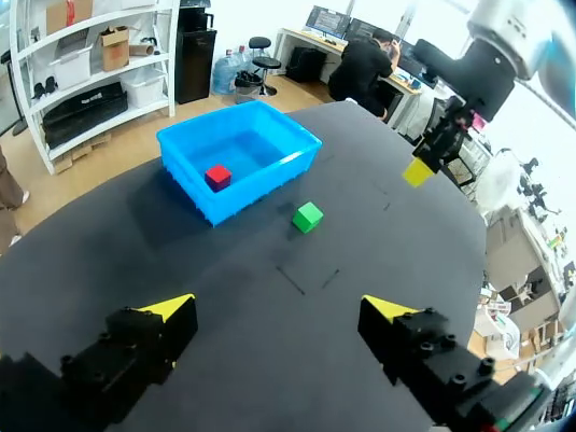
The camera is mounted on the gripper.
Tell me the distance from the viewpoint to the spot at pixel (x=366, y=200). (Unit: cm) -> 42.8 centimeters
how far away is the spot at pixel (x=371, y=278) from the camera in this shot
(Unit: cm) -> 32.6 centimeters
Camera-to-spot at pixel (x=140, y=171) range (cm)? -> 32.5 centimeters
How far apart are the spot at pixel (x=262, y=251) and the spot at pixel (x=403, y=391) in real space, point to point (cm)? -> 30.3 centimeters
